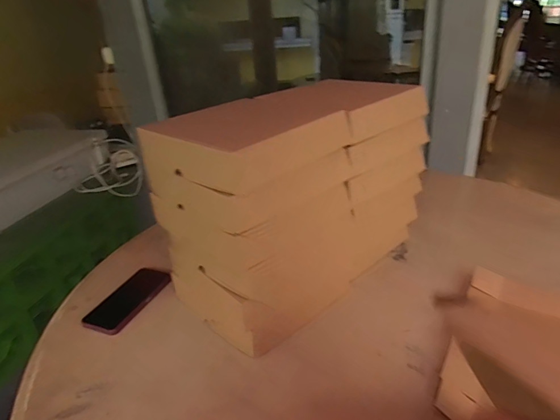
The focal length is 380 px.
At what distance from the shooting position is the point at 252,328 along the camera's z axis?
559 millimetres

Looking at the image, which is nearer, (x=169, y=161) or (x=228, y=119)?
(x=169, y=161)

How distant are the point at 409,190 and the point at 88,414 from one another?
643 millimetres

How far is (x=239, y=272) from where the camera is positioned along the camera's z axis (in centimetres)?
51.5

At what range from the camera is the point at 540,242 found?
2.702 ft

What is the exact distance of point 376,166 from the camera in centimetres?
64.2

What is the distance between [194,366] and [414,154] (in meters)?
0.52

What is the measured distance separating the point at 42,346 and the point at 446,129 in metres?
1.67

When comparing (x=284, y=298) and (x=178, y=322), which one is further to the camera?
(x=178, y=322)

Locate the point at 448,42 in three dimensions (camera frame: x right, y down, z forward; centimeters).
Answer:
(70.7, -70.5, 160.9)

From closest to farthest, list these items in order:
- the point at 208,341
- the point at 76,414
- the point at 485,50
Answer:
the point at 76,414
the point at 208,341
the point at 485,50

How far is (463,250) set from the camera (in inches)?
33.13

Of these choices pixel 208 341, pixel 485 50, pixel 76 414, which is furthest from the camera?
pixel 485 50

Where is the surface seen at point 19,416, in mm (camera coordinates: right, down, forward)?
(-353, 280, 519)

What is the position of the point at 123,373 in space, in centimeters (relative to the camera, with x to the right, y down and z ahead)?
(-23.4, 24.6, 57.4)

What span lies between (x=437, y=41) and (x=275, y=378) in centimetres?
160.7

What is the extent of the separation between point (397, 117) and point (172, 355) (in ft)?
1.75

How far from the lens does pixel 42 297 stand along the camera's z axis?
1.54 meters

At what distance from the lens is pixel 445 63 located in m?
1.62

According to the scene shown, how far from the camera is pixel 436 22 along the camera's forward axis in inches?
64.15

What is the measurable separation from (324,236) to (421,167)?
0.29 metres

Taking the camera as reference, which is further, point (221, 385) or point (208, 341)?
point (208, 341)

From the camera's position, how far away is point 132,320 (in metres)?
0.67
